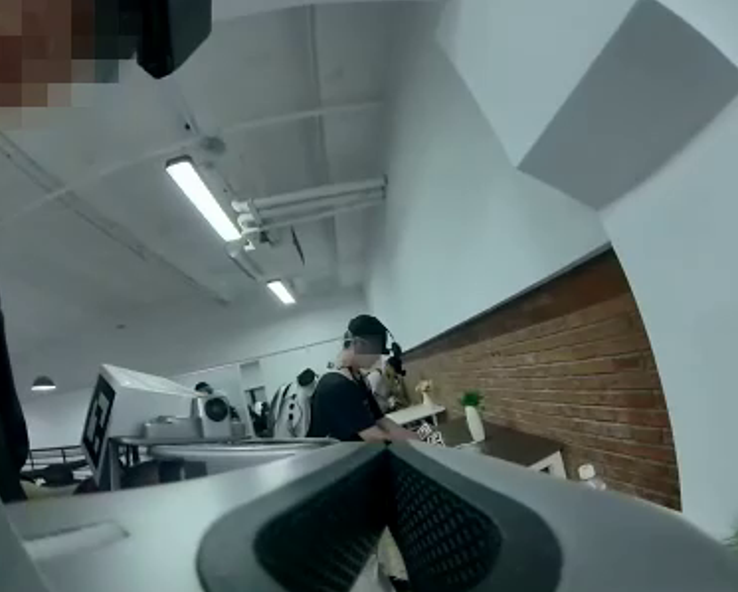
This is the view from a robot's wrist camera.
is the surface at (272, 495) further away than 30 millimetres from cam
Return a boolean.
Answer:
True
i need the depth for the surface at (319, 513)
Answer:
70 millimetres
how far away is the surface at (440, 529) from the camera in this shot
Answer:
73 millimetres
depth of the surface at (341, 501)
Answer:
78 millimetres
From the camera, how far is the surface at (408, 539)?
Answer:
86 millimetres
